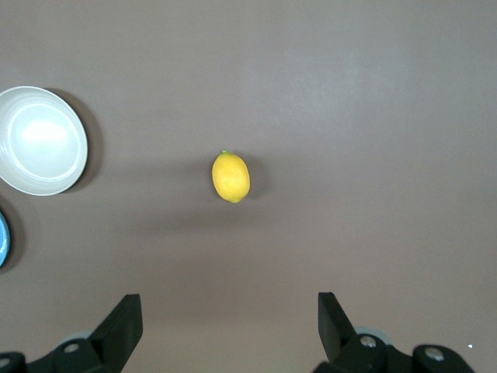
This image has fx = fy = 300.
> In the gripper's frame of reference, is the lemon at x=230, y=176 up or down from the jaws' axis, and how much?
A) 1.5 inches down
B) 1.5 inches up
B
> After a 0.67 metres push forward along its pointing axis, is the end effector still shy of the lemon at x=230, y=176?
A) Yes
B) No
B
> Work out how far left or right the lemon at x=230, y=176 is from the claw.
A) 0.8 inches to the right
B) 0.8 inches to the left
B
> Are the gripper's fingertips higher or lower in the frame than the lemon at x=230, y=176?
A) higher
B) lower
B
